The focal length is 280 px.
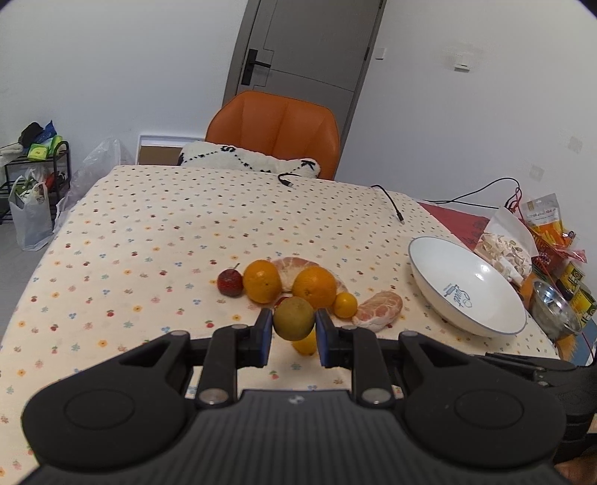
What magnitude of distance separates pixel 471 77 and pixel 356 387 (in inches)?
53.99

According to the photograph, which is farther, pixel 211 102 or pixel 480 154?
pixel 211 102

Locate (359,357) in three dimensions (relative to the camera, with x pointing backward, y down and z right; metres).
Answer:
(-0.081, 0.034, 0.020)

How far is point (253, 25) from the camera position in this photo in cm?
122.8

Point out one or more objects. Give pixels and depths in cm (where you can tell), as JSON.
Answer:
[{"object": "round green-brown fruit", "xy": [294, 318], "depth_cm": 14.4}, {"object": "red fruit", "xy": [230, 282], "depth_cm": 24.6}, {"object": "orange chair", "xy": [274, 131], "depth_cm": 95.5}, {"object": "metal bowl", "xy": [556, 310]}, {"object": "small yellow-orange fruit", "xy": [345, 305], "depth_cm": 25.6}]

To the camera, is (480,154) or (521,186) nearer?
(521,186)

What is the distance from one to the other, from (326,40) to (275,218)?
1.649m

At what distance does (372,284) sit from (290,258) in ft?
0.356

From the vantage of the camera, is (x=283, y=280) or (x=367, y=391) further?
(x=283, y=280)

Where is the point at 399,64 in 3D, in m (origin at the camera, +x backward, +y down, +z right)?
(-1.292, -1.095, 0.613)

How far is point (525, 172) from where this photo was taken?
28.37 inches

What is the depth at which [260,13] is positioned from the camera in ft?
3.900

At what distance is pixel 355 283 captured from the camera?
0.319 meters

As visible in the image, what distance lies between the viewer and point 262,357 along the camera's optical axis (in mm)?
98

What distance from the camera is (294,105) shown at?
942 millimetres

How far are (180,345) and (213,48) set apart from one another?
1745 millimetres

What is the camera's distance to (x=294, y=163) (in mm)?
897

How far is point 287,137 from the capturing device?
3.141 ft
